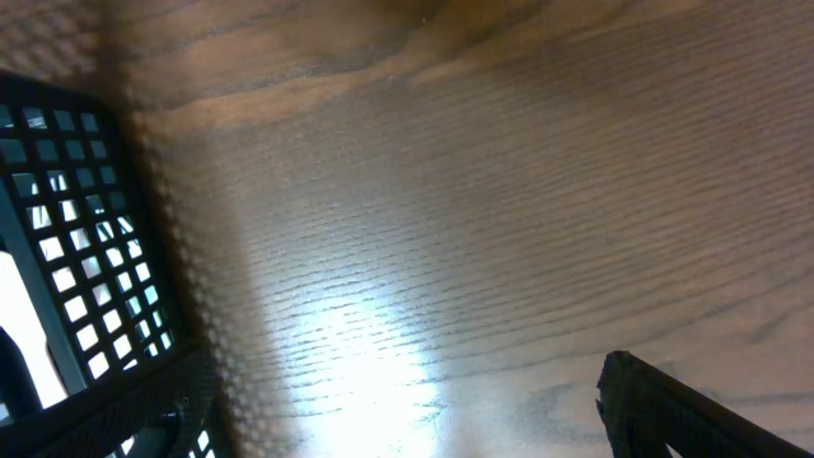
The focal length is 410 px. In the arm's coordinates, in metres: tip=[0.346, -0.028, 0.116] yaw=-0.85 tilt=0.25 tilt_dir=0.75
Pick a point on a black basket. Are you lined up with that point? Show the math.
Black basket: at (80, 239)
Where the gripper would land: (405, 250)
Error right in the image ≈ -0.131 m
Error up in the image ≈ 0.016 m
Image right, in the arm's axes = (cos(yaw), sin(yaw)) = (cos(-0.85), sin(-0.85)) = (0.660, -0.751)
Image up, in the arm's axes = (-sin(yaw), cos(yaw)) = (0.751, 0.660)
Move = error right * image right + error up * image up = -0.131 * (0.660, -0.751) + 0.016 * (0.751, 0.660) = (-0.074, 0.109) m
New position = tip + move = (0.346, -0.028) + (-0.074, 0.109) = (0.272, 0.081) m
Distance to move = sqrt((-0.074)^2 + 0.109^2) = 0.132 m
Lined up (within 0.02 m)? 0.132 >= 0.02, so no
